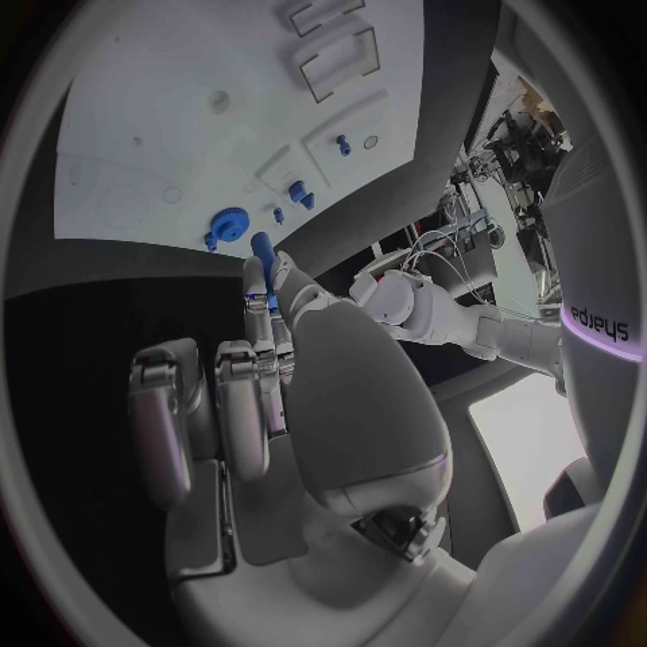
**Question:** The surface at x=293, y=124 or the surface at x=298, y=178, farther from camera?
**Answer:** the surface at x=298, y=178

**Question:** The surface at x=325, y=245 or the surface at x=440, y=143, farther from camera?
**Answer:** the surface at x=325, y=245

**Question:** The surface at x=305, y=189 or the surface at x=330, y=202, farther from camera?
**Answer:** the surface at x=330, y=202

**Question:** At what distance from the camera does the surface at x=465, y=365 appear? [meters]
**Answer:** ~2.004 m

